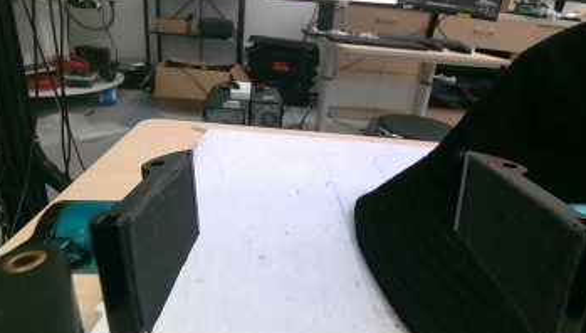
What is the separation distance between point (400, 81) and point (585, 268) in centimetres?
204.9

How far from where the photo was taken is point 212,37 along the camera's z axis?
2.793m

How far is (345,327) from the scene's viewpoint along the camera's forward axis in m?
0.185

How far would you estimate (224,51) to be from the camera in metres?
2.991

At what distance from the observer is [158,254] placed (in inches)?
3.02

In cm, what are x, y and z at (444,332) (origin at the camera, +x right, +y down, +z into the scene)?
(7.3, 8.0, 17.9)

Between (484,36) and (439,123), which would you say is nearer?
(439,123)

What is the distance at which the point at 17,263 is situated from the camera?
0.195 feet

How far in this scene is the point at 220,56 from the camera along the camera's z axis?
3008mm

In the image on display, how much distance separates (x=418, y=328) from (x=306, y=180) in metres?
0.170

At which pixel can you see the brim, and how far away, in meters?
(413, 249), 0.216 meters

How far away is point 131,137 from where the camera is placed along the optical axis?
0.420 metres

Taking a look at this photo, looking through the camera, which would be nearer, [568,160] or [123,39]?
[568,160]

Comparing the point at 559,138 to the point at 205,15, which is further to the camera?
the point at 205,15

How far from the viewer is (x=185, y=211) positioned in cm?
9.1

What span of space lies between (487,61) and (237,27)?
1.910 meters

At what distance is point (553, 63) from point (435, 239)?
11.7 cm

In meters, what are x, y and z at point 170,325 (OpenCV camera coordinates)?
(-0.059, 0.076, 0.176)
